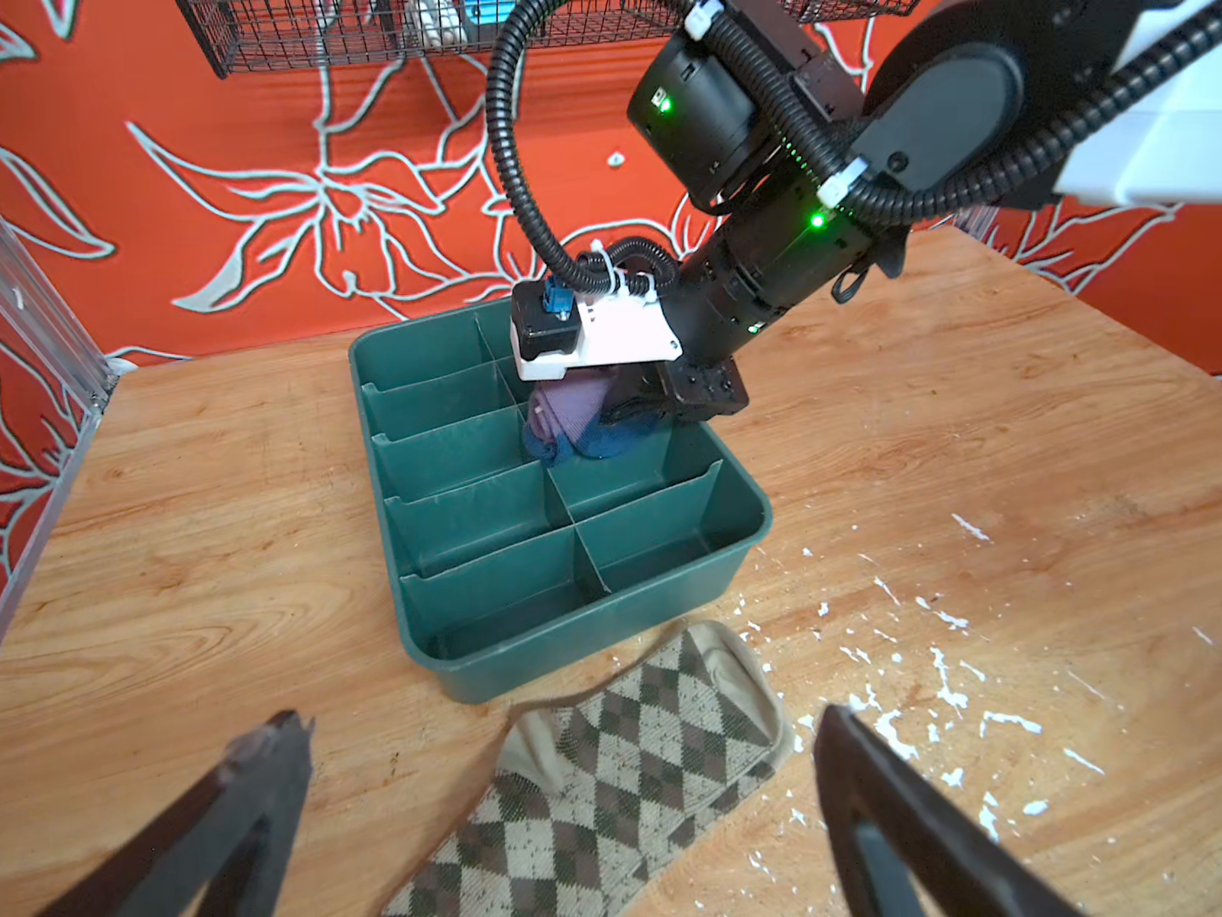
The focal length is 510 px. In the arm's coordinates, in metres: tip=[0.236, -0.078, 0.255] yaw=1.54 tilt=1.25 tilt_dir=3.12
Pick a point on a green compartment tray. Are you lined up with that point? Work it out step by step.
Green compartment tray: pixel (538, 562)
Spot straight below the gripper: (560, 903)
Offset right in the picture: about -0.012 m
Offset up in the picture: about 0.165 m
Picture right, in the arm's axes = (cos(yaw), sin(yaw)) = (cos(1.54), sin(1.54)) = (0.031, 1.000)
Picture up, in the arm's axes = (-sin(yaw), cos(yaw)) = (-1.000, 0.031)
Move = offset right * picture right + offset up * picture up = -0.012 * (0.031, 1.000) + 0.165 * (-1.000, 0.031) = (-0.165, -0.007) m
Goal = tip + move = (0.236, -0.078) + (-0.165, -0.007) = (0.071, -0.085) m
Length of the move = sqrt((-0.165)^2 + (-0.007)^2) = 0.165 m
Lined up (within 0.02 m)? 0.165 >= 0.02, so no
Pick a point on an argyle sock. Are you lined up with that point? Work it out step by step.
Argyle sock: pixel (620, 772)
Spot straight below the gripper: (560, 903)
Offset right in the picture: about 0.035 m
Offset up in the picture: about 0.053 m
Picture right, in the arm's axes = (cos(yaw), sin(yaw)) = (cos(1.54), sin(1.54)) = (0.031, 1.000)
Picture up, in the arm's axes = (-sin(yaw), cos(yaw)) = (-1.000, 0.031)
Move = offset right * picture right + offset up * picture up = 0.035 * (0.031, 1.000) + 0.053 * (-1.000, 0.031) = (-0.052, 0.037) m
Goal = tip + move = (0.236, -0.078) + (-0.052, 0.037) = (0.184, -0.041) m
Length of the move = sqrt((-0.052)^2 + 0.037^2) = 0.064 m
Lined up (within 0.02 m)? 0.064 >= 0.02, so no
